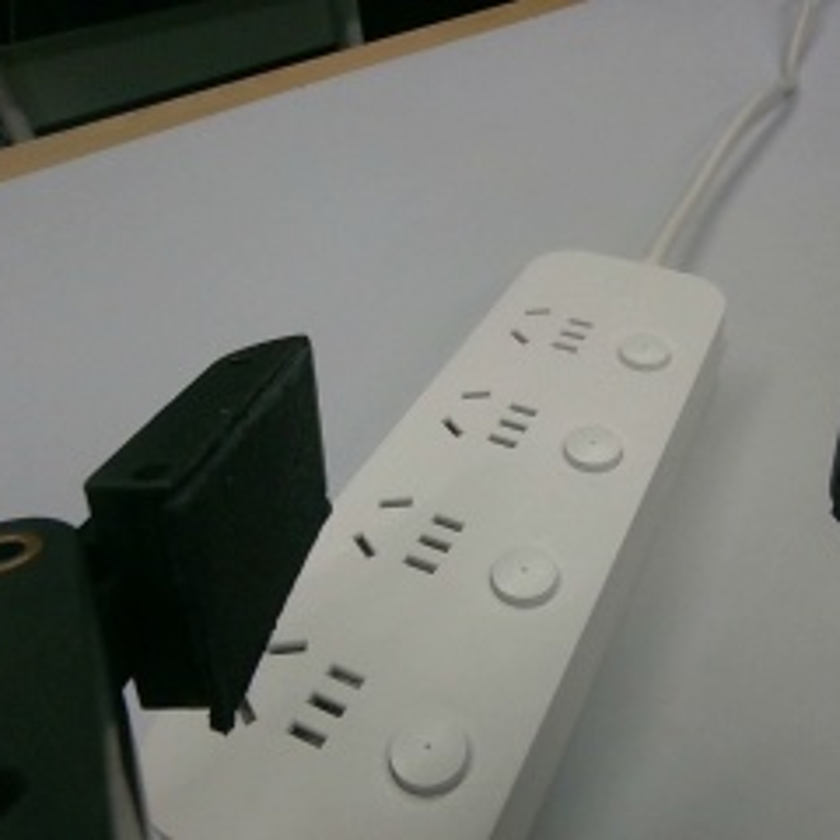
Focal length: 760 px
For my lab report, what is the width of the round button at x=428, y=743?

Width-wise, the round button at x=428, y=743 comes in at 14mm.

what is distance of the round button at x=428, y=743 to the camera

The range from the camera to the round button at x=428, y=743 is 135mm.

